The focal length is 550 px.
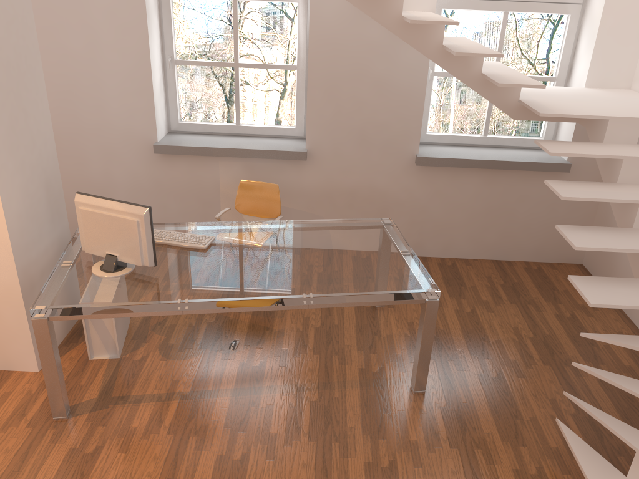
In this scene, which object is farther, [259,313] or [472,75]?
[259,313]

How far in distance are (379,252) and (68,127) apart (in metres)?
3.04

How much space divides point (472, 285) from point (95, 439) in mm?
3176

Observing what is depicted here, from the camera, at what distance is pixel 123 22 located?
175 inches

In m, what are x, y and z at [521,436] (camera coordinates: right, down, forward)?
(1.17, 1.14, 3.22)

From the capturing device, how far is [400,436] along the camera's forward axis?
318cm

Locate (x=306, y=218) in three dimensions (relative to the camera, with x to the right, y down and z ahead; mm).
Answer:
(-119, -194, 5143)

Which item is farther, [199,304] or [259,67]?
[259,67]

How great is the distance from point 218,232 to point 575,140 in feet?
10.4

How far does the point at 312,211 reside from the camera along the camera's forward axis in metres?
5.11

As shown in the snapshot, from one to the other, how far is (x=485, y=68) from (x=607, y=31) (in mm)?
1173

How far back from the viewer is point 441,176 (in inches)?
194

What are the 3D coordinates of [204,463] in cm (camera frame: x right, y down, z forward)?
(-61, 119, 295)

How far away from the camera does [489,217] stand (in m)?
5.10

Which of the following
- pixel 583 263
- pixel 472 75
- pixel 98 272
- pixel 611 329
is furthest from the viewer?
pixel 583 263

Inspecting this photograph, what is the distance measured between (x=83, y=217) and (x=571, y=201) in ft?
13.4

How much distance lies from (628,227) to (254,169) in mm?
2990

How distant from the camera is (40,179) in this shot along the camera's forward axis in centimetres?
347

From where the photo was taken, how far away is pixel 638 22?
14.3ft

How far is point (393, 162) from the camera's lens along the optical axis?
16.1 ft

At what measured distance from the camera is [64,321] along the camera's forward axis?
389 centimetres

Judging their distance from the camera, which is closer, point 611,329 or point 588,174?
point 611,329

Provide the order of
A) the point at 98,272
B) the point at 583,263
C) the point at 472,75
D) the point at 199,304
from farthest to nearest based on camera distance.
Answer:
the point at 583,263
the point at 472,75
the point at 98,272
the point at 199,304
